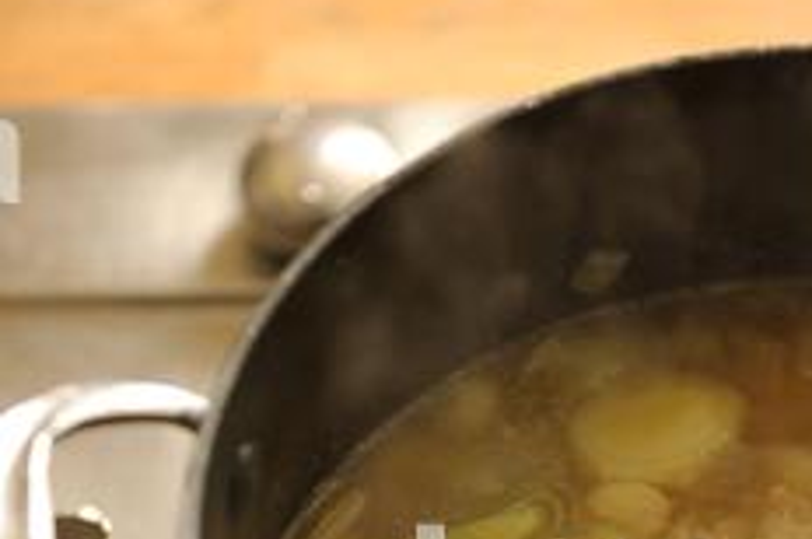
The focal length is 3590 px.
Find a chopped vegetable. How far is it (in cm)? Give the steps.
Location: (656, 428)
Edges: (572, 442), (743, 411)
Span in pixels = sqrt((743 - 572)**2 + (442 - 411)**2) = 174 px
True span ~ 4.1 cm
Depth = focal length * true span / span in pixels = 3590 * 4.1 / 174 = 84.6 cm
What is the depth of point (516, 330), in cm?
85.7
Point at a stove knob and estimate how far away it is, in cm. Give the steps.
Location: (309, 173)
Edges: (250, 229), (372, 127)
Span in pixels = sqrt((372 - 250)**2 + (229 - 127)**2) = 159 px
True span ~ 4.1 cm
Depth = focal length * true span / span in pixels = 3590 * 4.1 / 159 = 92.6 cm
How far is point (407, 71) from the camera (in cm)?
99.4
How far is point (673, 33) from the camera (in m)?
0.995
